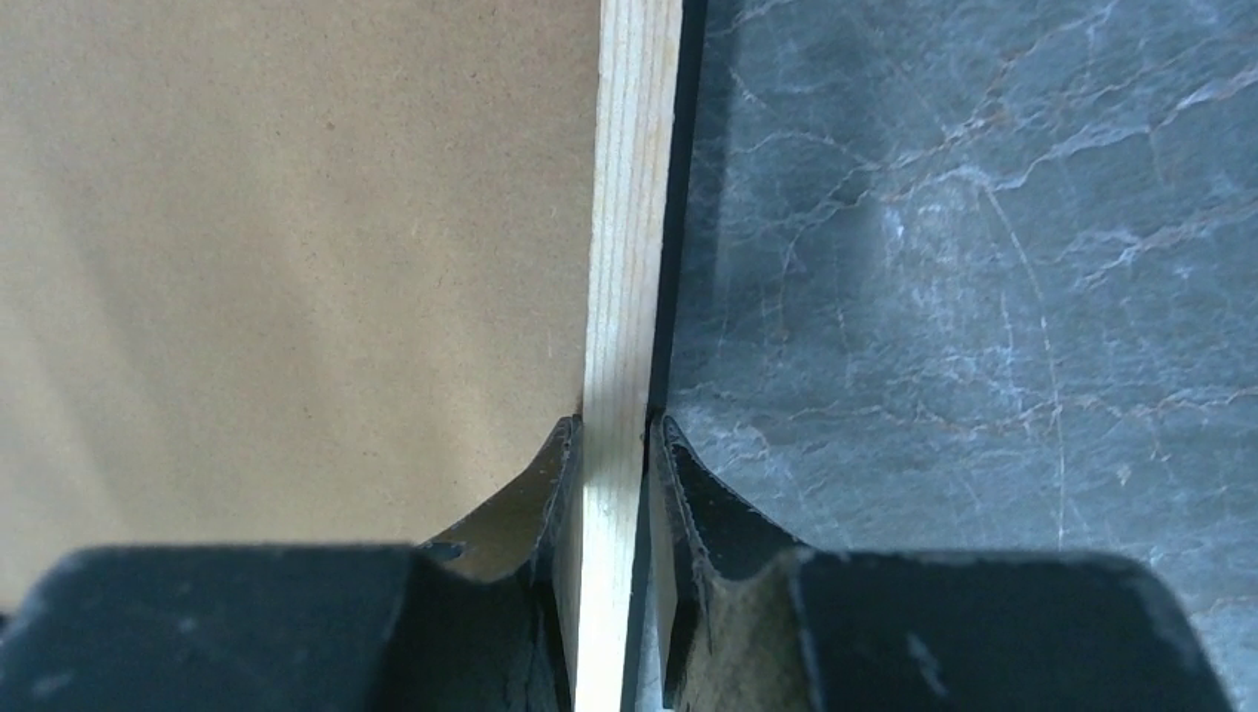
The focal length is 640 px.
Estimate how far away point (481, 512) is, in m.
0.09
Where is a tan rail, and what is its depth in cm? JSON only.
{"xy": [631, 223], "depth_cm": 12.5}
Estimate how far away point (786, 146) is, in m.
0.13
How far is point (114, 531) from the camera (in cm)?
23.5
